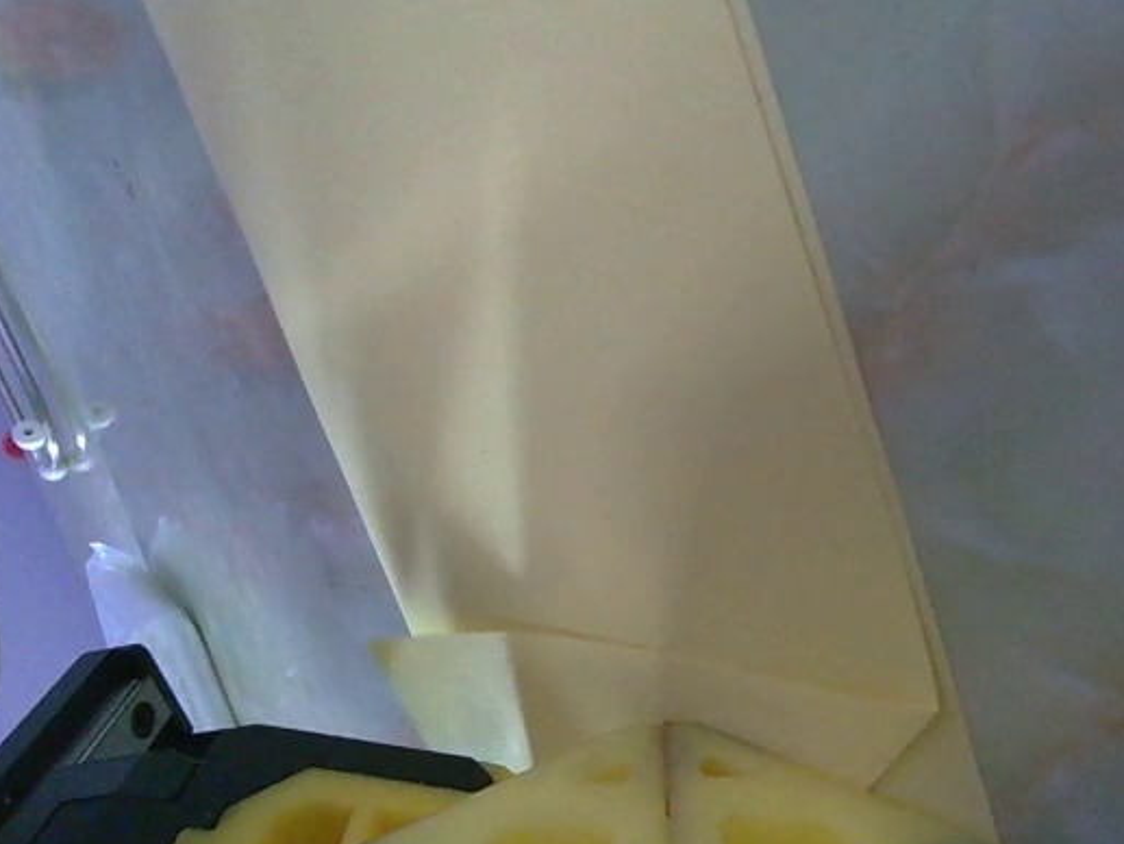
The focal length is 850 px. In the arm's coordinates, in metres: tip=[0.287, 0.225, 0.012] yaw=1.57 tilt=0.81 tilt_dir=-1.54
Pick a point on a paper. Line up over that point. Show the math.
Paper: pixel (494, 133)
Going straight down, the gripper lands at: (684, 753)
Gap right in the picture ≈ -0.023 m
Gap up in the picture ≈ 0.065 m
Picture right, in the arm's axes = (cos(yaw), sin(yaw)) = (cos(1.57), sin(1.57)) = (0.001, 1.000)
Picture up, in the arm's axes = (-sin(yaw), cos(yaw)) = (-1.000, 0.001)
Move = gap right · picture right + gap up · picture up = -0.023 · (0.001, 1.000) + 0.065 · (-1.000, 0.001) = (-0.065, -0.023) m
Goal = tip + move = (0.287, 0.225) + (-0.065, -0.023) = (0.222, 0.202) m
Length of the move = √((-0.065)² + (-0.023)²) = 0.069 m
Lined up to begin with (within 0.02 m)? 0.069 ≥ 0.02, so no
